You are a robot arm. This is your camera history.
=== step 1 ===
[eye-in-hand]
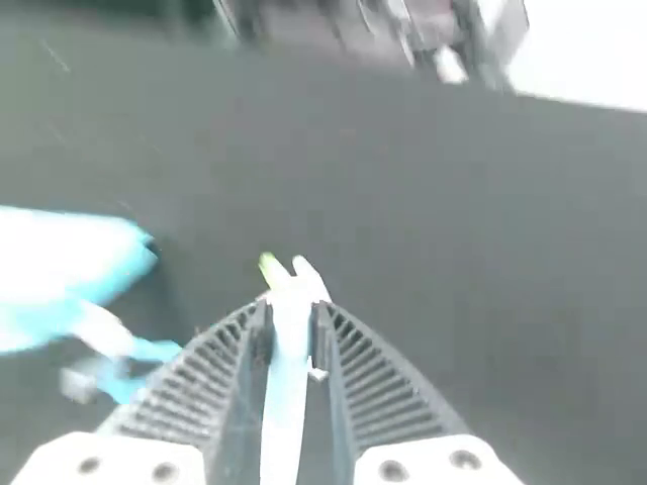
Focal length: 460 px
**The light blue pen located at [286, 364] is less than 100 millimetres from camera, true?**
No

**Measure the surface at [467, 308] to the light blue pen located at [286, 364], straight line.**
Approximately 255 millimetres

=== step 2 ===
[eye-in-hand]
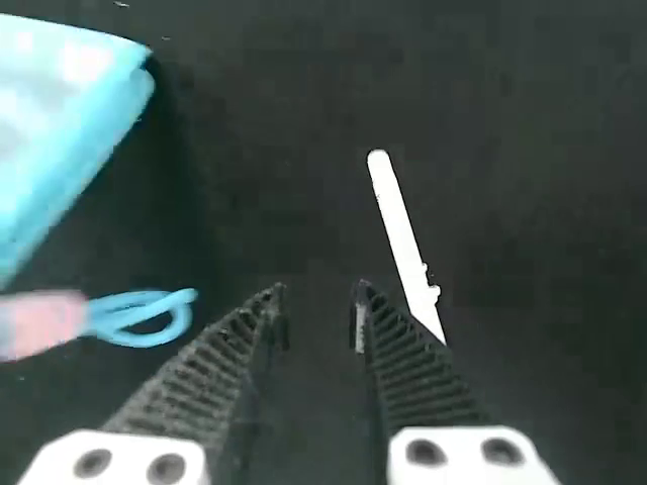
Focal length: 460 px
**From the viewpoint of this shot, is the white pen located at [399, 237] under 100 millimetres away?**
No

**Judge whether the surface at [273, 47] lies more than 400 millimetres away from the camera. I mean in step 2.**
No

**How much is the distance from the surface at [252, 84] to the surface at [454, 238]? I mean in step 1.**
Approximately 234 millimetres

